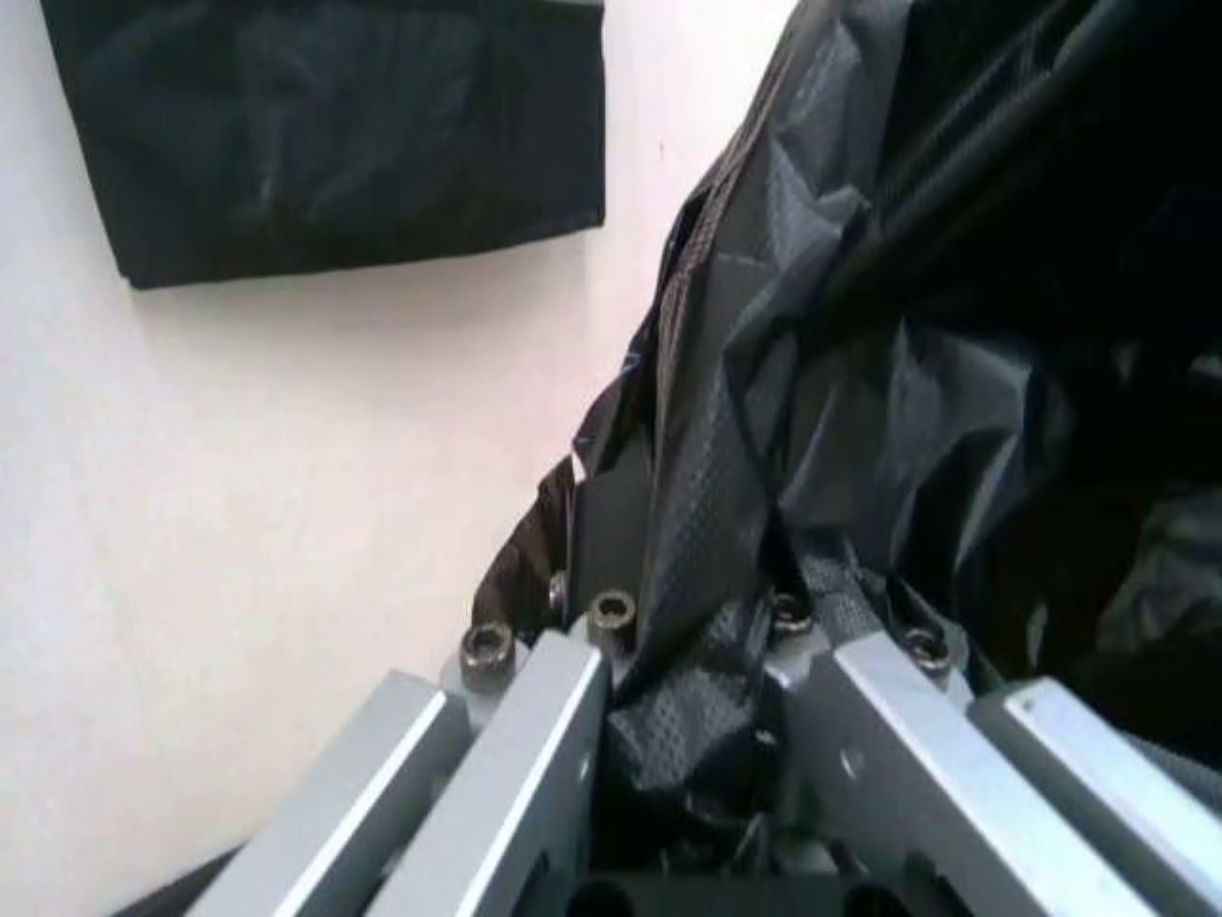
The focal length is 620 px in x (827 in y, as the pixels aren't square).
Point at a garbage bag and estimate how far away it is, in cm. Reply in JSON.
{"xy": [264, 134], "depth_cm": 34.1}
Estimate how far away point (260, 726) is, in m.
0.482
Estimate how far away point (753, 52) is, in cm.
51.8
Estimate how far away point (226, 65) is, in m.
0.323
